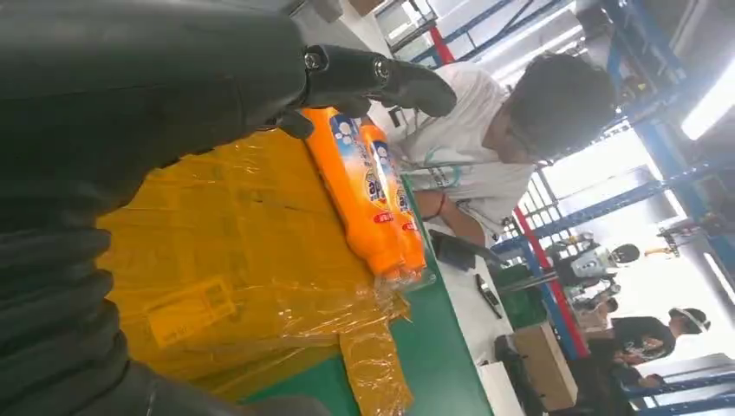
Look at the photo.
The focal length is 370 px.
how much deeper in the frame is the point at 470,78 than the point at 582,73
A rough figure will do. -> 20 cm
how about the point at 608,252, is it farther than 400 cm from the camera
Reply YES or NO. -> NO
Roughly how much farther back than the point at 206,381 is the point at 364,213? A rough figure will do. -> 22 cm
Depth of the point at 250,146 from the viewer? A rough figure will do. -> 44 cm
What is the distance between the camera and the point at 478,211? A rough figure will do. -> 107 cm
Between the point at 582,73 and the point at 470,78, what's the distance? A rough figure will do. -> 28 cm
